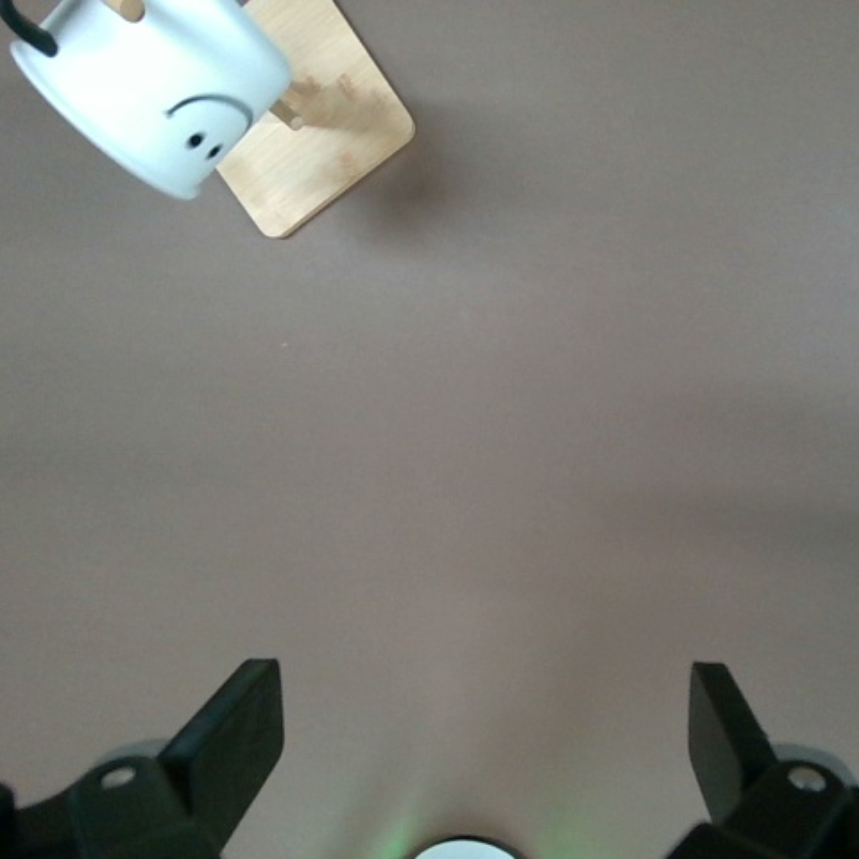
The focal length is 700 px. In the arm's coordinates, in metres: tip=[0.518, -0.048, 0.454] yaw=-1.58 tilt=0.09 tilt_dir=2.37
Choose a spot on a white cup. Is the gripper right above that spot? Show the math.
White cup: pixel (169, 88)
Where the gripper would land: (552, 425)
Error right in the image ≈ -0.153 m
Error up in the image ≈ 0.191 m
Image right, in the arm's axes = (cos(yaw), sin(yaw)) = (cos(-1.58), sin(-1.58)) = (-0.009, -1.000)
Image up, in the arm's axes = (-sin(yaw), cos(yaw)) = (1.000, -0.009)
Move = error right * image right + error up * image up = -0.153 * (-0.009, -1.000) + 0.191 * (1.000, -0.009) = (0.192, 0.151) m
Goal = tip + move = (0.518, -0.048) + (0.192, 0.151) = (0.710, 0.103) m
Length of the move = sqrt(0.192^2 + 0.151^2) = 0.244 m
Lined up (within 0.02 m)? 0.244 >= 0.02, so no
